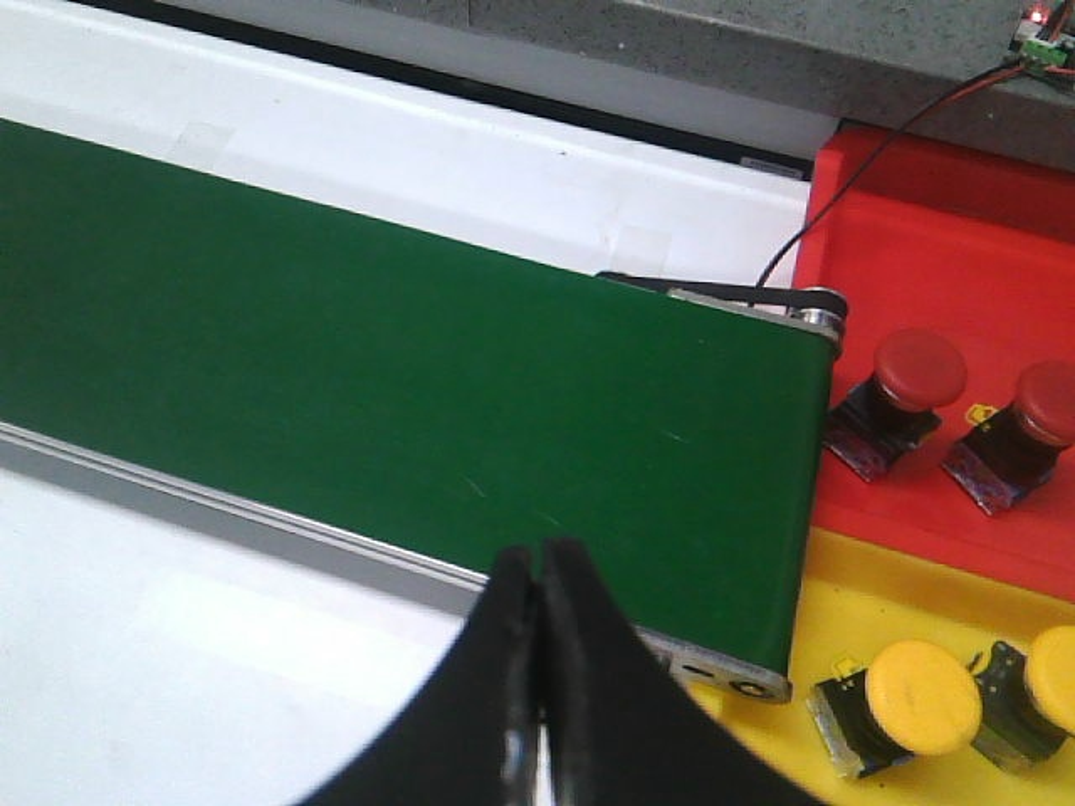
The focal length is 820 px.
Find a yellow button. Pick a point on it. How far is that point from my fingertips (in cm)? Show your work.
Where the fingertips would meet: pixel (553, 610), depth ≈ 11.7 cm
Yellow button: pixel (924, 697), depth ≈ 28.0 cm
Forward = object depth − fingertip depth = 28.0 − 11.7 = 16.3 cm
Right of the fingertips ≈ 12.9 cm
Down from the fingertips ≈ 7.3 cm
Total distance = √(forward² + right² + down²) = √(16.3² + 12.9² + 7.3²) = 22.0 cm
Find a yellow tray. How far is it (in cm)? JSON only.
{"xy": [870, 596], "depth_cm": 37.2}
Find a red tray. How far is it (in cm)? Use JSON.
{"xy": [949, 239], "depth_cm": 48.0}
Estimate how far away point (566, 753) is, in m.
0.071
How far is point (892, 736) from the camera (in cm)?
27.6
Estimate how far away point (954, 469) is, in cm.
39.7
